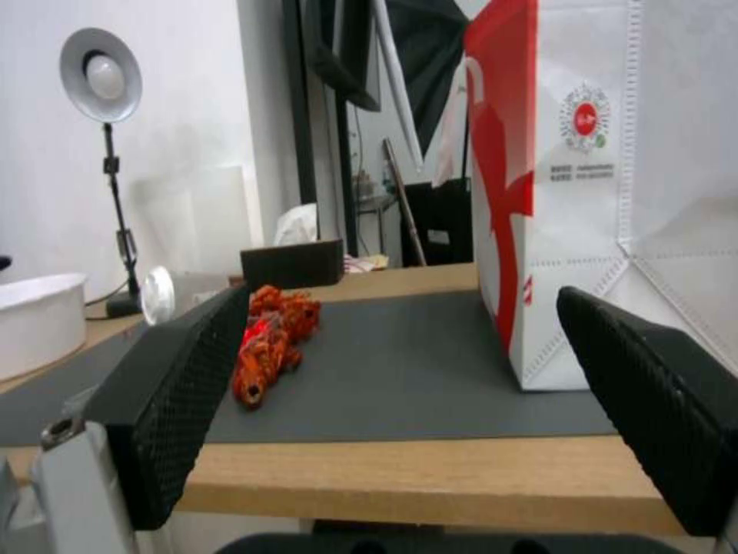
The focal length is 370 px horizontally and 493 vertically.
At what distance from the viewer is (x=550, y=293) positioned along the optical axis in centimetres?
34.1

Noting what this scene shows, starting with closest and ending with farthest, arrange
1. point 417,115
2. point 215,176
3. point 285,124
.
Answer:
point 215,176 → point 285,124 → point 417,115

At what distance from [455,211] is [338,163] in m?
1.64

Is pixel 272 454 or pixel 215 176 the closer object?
pixel 272 454

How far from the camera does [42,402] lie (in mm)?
499

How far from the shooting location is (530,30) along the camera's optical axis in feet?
1.01

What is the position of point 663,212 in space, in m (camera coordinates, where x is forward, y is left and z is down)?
(0.320, -0.255, -0.041)

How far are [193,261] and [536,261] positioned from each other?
3.126 feet

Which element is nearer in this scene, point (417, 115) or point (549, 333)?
point (549, 333)

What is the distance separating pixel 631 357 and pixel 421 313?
528mm

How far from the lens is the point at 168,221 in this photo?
103.2cm

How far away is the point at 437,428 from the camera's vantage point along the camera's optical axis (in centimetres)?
33.2

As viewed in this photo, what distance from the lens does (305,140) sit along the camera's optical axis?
105.0 centimetres

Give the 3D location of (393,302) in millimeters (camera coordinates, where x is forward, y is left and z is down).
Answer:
(696, -44, 37)

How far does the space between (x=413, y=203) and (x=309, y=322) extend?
271.9 centimetres

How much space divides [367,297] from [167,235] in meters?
0.65

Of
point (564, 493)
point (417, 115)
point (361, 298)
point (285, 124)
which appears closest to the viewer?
point (564, 493)

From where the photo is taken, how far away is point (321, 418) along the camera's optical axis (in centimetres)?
37.1

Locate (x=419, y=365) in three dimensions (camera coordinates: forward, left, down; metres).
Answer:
(0.446, -0.059, 0.080)

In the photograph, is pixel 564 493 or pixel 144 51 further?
pixel 144 51

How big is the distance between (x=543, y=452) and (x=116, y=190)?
1.03m

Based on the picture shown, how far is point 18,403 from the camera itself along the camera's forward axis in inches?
19.80

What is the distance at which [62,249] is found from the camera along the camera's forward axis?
1109 mm
